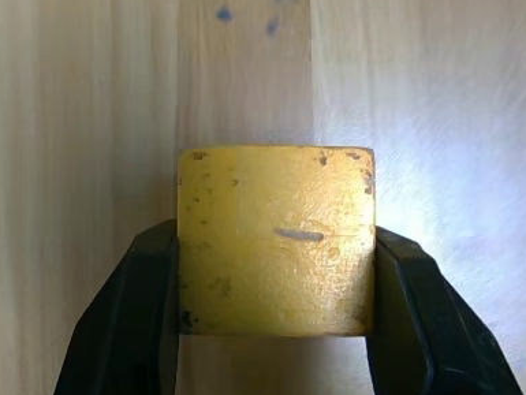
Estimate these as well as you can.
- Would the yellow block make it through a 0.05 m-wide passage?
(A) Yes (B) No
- A
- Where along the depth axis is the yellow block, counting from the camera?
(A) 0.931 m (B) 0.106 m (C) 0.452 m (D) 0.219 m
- B
